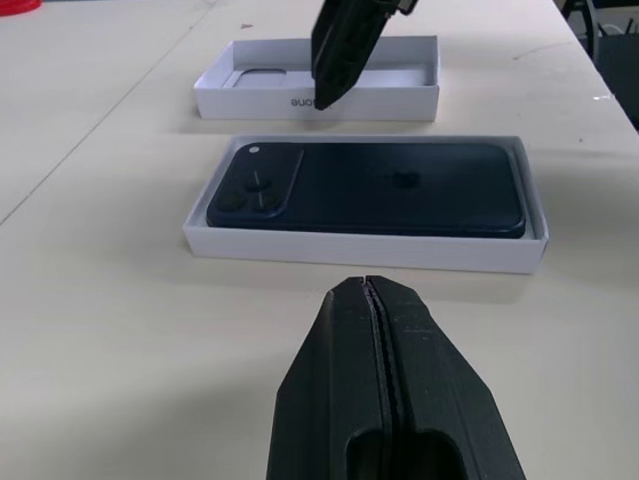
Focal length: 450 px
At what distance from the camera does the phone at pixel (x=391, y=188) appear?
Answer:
0.229 metres
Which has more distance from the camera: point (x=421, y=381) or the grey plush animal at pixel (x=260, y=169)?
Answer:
not found
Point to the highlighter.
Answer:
not visible
